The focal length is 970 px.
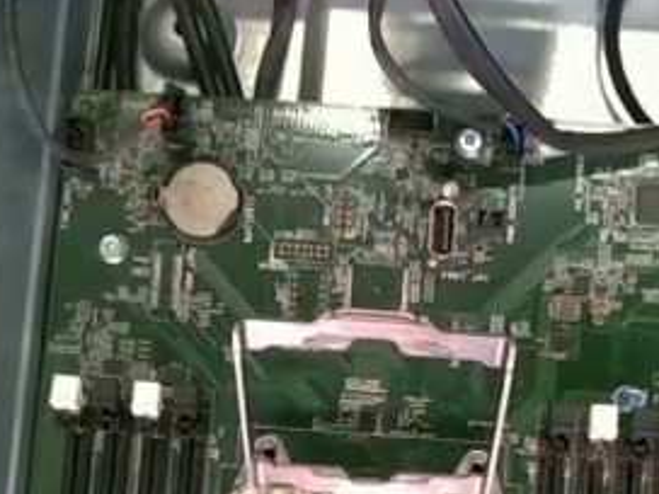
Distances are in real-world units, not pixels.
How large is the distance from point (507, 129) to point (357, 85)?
0.057m

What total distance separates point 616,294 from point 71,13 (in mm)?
169

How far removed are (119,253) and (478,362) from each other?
0.332 feet

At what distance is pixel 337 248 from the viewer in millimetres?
262

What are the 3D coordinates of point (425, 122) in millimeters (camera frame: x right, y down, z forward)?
(26, -34, 265)

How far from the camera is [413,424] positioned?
252 millimetres

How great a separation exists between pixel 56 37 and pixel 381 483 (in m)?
0.147

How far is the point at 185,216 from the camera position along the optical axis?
0.859ft

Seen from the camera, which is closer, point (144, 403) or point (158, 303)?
point (144, 403)

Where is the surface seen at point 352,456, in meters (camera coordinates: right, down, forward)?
(0.006, 0.055, 0.251)

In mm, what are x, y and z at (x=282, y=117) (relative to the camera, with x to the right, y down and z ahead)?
(-13, -35, 270)

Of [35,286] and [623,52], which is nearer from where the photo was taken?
[35,286]

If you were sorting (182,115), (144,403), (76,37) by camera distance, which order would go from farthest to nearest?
(76,37) > (182,115) > (144,403)

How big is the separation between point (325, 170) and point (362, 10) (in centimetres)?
5.4

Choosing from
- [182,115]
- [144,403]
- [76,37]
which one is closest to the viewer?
[144,403]

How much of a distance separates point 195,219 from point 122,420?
0.056m

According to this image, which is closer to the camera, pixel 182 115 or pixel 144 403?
pixel 144 403

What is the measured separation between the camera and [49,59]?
0.865ft

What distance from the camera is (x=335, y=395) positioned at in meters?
0.255

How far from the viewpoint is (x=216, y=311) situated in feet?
0.857

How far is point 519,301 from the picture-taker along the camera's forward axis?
257 millimetres

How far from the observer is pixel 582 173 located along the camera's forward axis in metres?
0.262

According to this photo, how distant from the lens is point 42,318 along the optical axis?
0.264 meters
